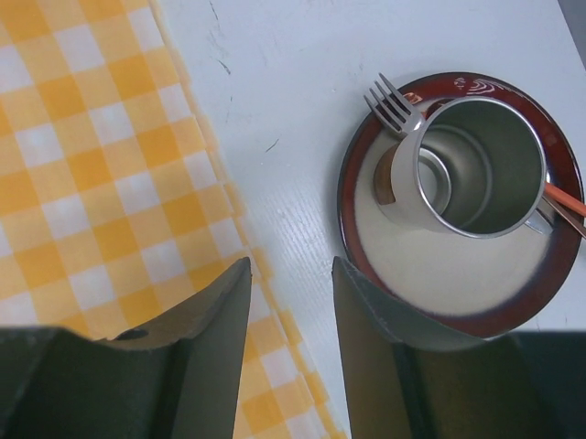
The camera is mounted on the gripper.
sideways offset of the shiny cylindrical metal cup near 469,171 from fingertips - right 12.9 cm
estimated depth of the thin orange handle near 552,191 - 27.4 cm
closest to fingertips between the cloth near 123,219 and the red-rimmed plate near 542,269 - the cloth
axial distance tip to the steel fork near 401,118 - 14.9 cm
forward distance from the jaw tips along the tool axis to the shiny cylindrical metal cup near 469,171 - 10.7 cm
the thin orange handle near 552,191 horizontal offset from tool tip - right 20.4 cm
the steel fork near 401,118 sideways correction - right 8.5 cm
